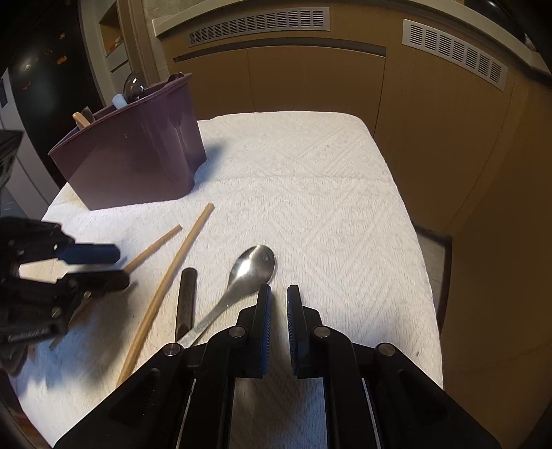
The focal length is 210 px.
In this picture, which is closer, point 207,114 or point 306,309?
point 306,309

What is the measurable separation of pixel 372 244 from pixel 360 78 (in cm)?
54.2

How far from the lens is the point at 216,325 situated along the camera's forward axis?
0.122 meters

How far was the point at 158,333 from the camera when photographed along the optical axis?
118 millimetres

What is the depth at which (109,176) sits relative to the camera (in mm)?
163

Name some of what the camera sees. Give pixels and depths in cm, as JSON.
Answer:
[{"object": "metal spoon", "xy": [253, 264], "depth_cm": 13.8}, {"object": "chopsticks", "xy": [176, 266], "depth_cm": 14.9}, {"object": "white towel", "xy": [328, 193], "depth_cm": 18.2}]

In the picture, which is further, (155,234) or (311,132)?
(311,132)

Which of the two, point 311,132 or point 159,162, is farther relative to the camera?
point 311,132

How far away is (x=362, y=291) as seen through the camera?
0.421ft

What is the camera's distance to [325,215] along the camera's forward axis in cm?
16.7

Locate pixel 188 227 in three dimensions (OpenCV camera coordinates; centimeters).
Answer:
(-7.6, -0.6, 17.2)

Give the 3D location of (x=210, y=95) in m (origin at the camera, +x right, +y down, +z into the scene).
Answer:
(-0.287, -0.600, 0.746)

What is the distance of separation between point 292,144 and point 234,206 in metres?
0.111

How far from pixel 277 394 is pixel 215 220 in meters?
0.139

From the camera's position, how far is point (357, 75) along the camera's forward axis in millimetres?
430

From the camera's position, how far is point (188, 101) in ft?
0.546

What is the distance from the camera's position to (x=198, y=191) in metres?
0.198

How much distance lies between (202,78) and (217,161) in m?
0.782
